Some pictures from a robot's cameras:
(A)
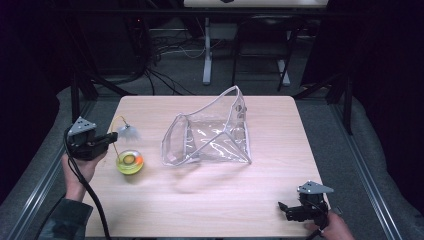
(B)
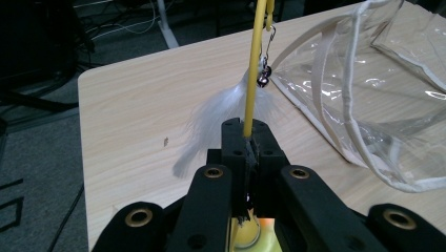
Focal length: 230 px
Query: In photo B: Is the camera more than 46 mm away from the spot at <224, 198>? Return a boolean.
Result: True
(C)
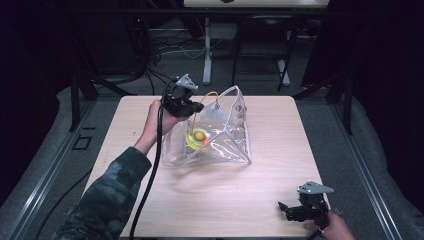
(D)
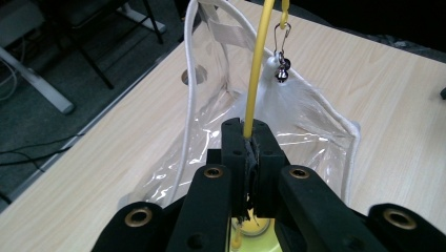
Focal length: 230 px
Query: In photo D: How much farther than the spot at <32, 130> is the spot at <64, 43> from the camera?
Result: 333 mm.
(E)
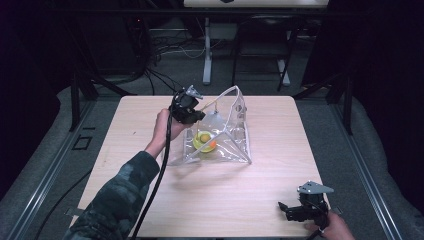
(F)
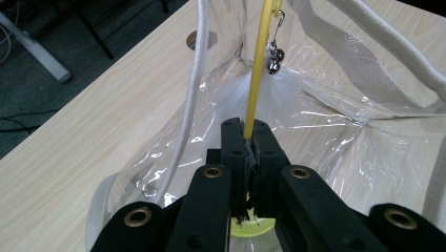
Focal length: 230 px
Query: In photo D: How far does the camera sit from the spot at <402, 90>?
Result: 379 mm.
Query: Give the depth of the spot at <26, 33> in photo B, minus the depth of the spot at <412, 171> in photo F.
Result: 856 mm.
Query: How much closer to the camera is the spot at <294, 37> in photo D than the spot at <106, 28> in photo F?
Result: 856 mm.
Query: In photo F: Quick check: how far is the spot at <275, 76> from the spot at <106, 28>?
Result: 1341 mm.
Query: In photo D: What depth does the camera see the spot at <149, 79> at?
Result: 452 mm.
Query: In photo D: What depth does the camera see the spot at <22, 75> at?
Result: 1318 mm.
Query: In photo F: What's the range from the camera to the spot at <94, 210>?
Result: 272 mm.
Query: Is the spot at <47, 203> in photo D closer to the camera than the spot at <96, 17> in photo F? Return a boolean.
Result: True
